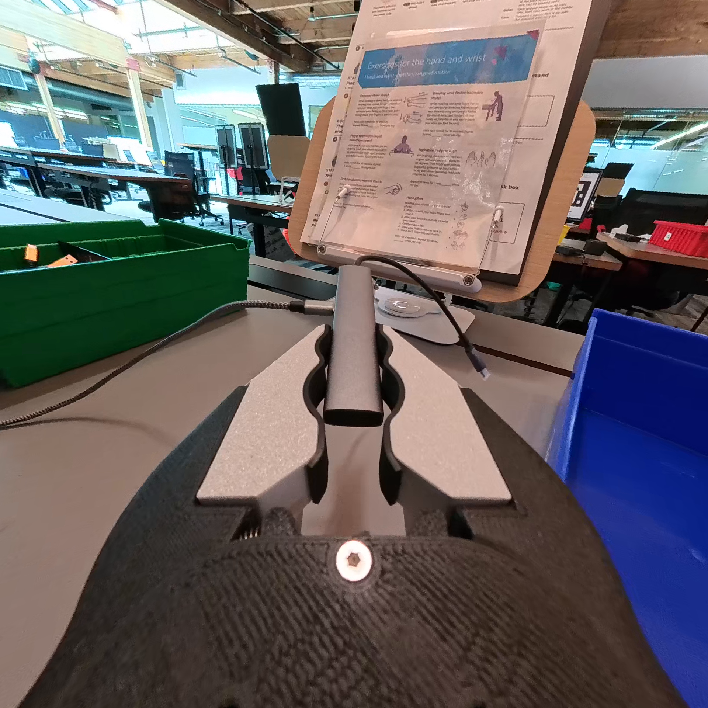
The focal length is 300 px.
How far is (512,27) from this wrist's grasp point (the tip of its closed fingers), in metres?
0.44

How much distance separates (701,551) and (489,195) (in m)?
0.36

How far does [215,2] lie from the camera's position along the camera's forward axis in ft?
16.02

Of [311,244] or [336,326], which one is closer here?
[336,326]

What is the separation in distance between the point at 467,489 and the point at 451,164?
0.41m

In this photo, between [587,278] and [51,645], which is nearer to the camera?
[51,645]

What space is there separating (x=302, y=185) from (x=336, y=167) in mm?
55

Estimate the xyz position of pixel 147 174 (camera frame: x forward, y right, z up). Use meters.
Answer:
(2.907, -2.019, 1.752)

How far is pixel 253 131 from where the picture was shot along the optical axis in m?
2.43

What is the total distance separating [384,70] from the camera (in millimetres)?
391

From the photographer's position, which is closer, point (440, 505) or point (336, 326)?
point (440, 505)

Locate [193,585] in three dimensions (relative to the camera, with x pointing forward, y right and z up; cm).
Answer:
(4.7, -2.5, -3.6)

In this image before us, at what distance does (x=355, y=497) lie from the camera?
8.13 inches

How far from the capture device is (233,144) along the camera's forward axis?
8.501ft

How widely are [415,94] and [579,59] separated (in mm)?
176

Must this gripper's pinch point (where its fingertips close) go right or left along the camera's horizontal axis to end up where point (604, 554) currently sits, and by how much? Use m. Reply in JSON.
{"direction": "right", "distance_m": 0.046}

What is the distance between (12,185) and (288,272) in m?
6.16

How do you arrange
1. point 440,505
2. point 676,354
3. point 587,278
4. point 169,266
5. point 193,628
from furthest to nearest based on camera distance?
point 587,278, point 169,266, point 676,354, point 440,505, point 193,628

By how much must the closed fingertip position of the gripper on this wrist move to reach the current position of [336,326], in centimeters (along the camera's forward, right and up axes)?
(-1.3, -0.8, -0.2)

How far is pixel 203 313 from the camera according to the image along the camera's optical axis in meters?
0.40

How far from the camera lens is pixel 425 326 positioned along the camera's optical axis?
466 millimetres

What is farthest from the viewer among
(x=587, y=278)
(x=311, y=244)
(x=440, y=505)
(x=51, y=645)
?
(x=587, y=278)

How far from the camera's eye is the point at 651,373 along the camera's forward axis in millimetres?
279

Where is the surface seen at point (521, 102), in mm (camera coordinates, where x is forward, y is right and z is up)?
(337, 190, 286)

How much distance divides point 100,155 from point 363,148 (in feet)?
16.38

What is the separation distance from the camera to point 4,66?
4752 millimetres

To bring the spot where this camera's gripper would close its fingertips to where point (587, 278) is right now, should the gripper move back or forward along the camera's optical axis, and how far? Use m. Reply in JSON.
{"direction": "forward", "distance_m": 1.403}
